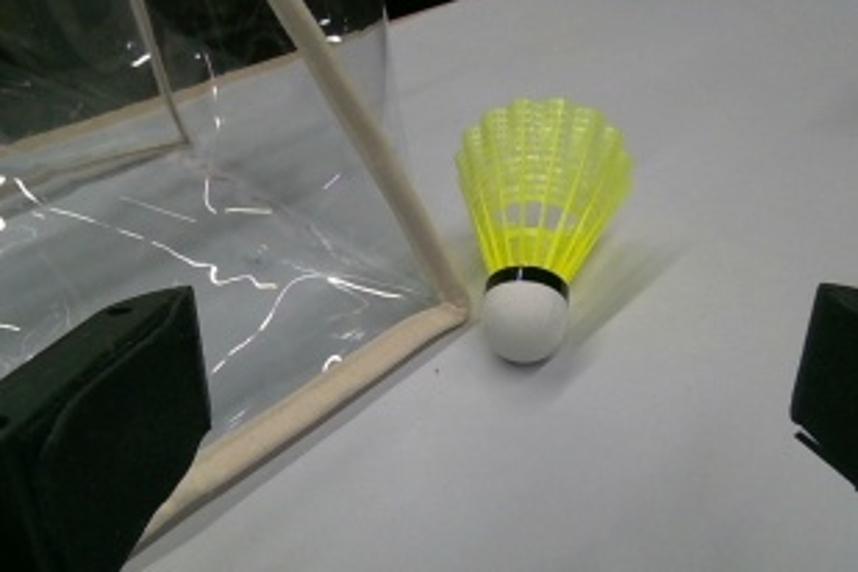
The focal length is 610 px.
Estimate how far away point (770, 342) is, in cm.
18.9
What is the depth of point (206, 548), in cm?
14.6
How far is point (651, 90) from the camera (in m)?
0.368
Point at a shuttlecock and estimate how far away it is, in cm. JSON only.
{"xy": [542, 159], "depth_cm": 19.8}
